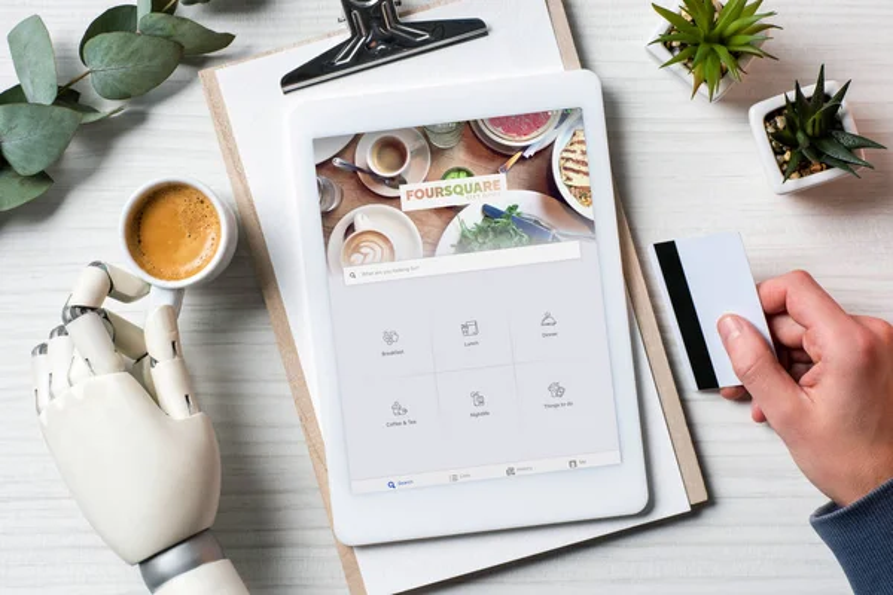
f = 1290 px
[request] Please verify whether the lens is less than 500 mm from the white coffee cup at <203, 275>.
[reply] No.
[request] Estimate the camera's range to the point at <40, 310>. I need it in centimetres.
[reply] 72.1 cm.
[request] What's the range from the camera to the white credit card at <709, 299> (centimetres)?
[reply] 70.5 cm.
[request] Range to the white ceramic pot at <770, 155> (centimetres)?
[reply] 70.0 cm.
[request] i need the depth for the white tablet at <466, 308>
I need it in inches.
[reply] 27.7 in.
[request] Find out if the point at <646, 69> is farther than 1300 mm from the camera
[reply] No.
